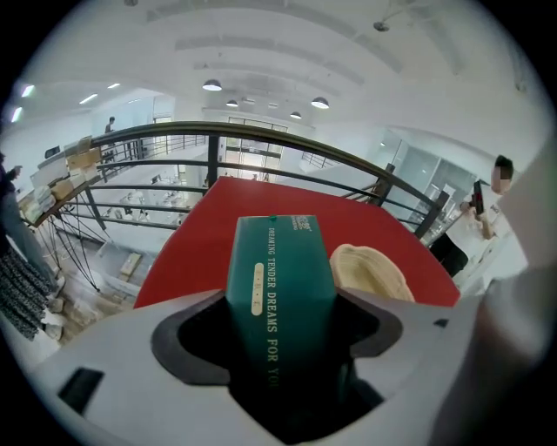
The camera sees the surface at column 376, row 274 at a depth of 23 centimetres.
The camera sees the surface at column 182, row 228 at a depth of 31 centimetres.
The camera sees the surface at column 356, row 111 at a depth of 316 centimetres.
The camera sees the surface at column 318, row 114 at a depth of 480 centimetres.
